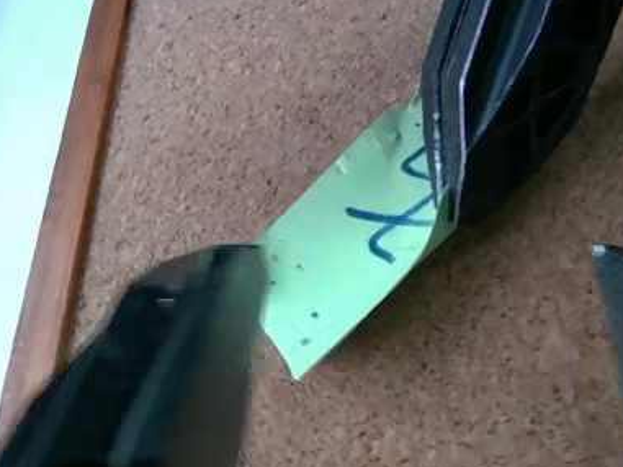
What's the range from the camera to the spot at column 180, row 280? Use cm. 8.4 cm.
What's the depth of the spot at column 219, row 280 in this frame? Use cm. 8.4 cm.
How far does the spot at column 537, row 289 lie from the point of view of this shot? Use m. 0.127 m.
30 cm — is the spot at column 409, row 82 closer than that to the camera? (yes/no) Yes.
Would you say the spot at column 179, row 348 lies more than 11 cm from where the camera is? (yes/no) No.
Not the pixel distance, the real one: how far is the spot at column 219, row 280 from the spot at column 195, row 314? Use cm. 1.0 cm.
